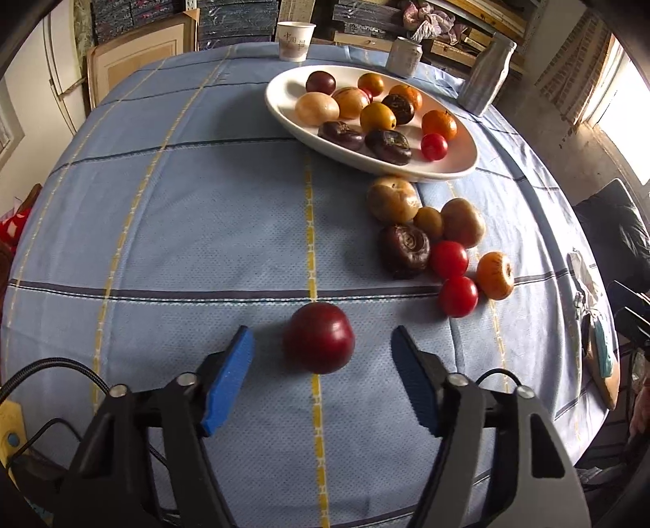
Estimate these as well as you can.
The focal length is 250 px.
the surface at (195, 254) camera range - 161 mm
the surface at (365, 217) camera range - 197 mm
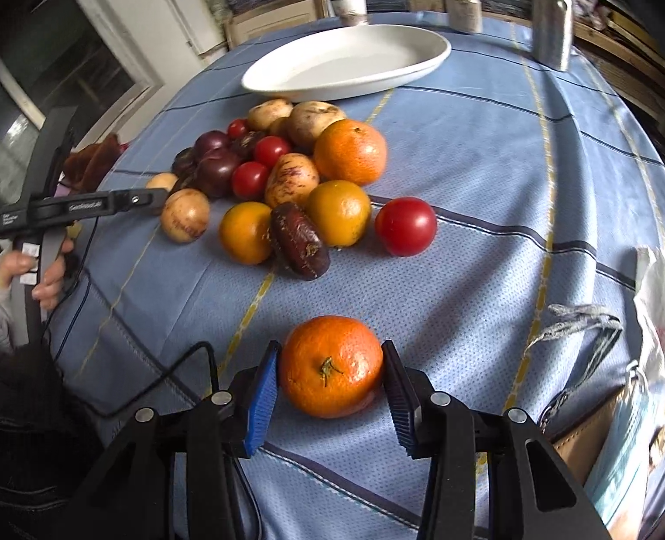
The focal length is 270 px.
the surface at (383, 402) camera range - 111 mm
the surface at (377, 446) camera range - 104 mm
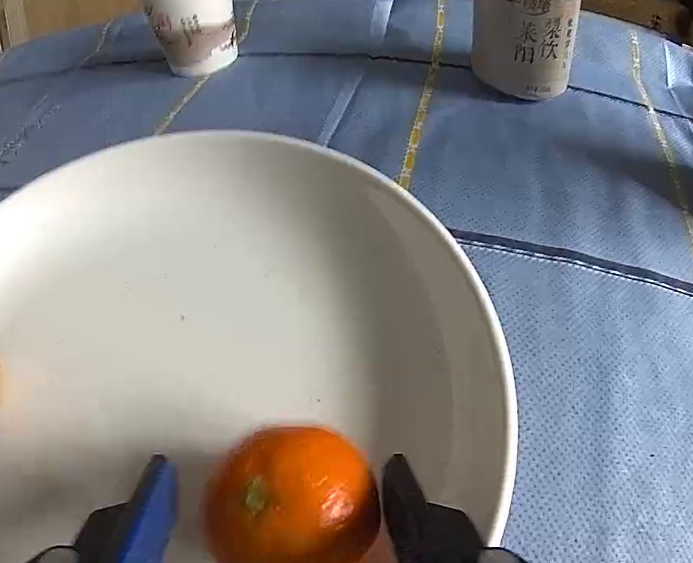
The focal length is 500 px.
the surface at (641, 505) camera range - 137 mm
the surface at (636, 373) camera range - 168 mm
